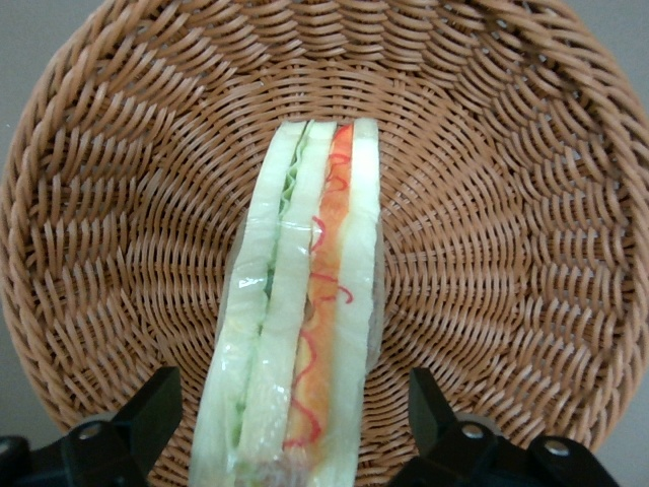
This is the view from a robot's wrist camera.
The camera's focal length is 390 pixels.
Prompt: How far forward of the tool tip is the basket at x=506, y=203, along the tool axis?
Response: 0.052 metres.

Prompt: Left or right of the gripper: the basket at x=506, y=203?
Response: Right.

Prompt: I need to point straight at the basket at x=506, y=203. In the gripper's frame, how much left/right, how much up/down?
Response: Right: 0.106 metres, then up: 0.068 metres.

